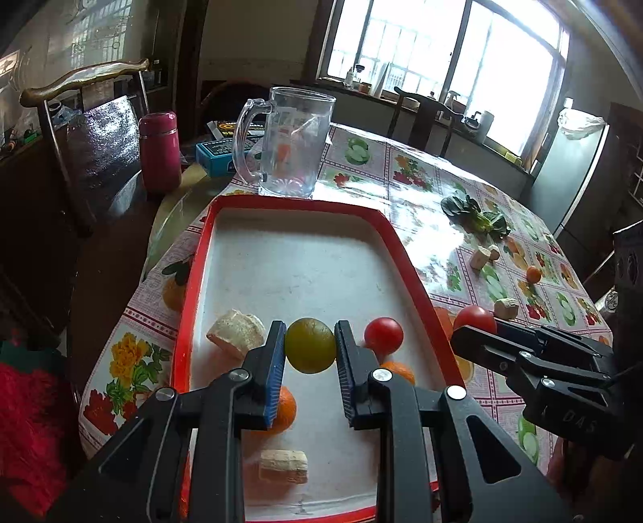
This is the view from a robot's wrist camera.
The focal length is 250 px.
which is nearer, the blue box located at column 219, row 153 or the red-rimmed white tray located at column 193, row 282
the red-rimmed white tray
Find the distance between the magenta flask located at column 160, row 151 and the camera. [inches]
12.1 inches
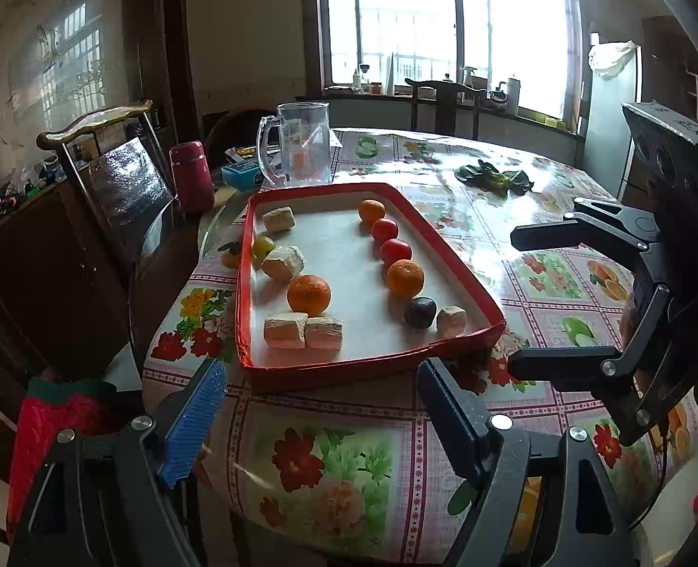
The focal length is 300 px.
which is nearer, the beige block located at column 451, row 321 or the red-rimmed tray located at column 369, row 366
the red-rimmed tray
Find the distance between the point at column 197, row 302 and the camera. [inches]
10.6 inches
